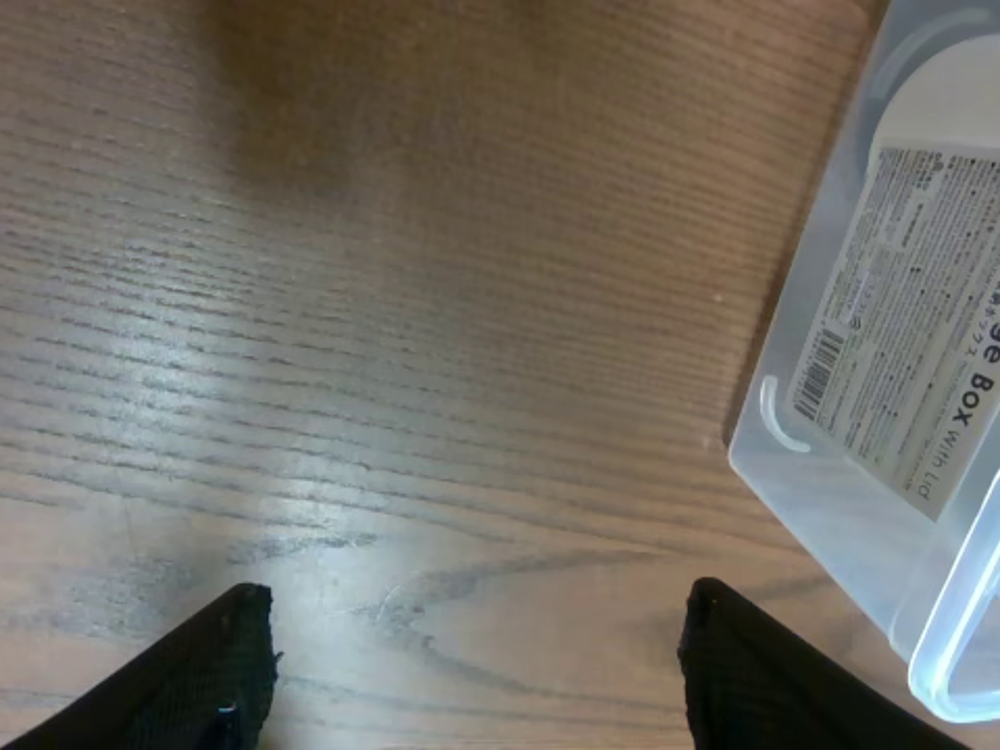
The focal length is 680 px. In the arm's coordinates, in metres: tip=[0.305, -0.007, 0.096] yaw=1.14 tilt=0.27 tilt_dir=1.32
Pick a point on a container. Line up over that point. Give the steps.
Container: pixel (928, 440)
Going straight down, the gripper lands at: (367, 349)
Gap right in the image ≈ 0.107 m
Gap up in the image ≈ 0.001 m
Image right, in the arm's axes = (cos(yaw), sin(yaw)) = (cos(1.14), sin(1.14)) = (0.418, 0.909)
Image up, in the arm's axes = (-sin(yaw), cos(yaw)) = (-0.909, 0.418)
Move = gap right × image right + gap up × image up = 0.107 × (0.418, 0.909) + 0.001 × (-0.909, 0.418) = (0.044, 0.098) m
Goal = tip + move = (0.305, -0.007) + (0.044, 0.098) = (0.349, 0.091) m
Length of the move = √(0.044² + 0.098²) = 0.107 m
Lined up before moving (within 0.02 m)? 0.107 ≥ 0.02, so no
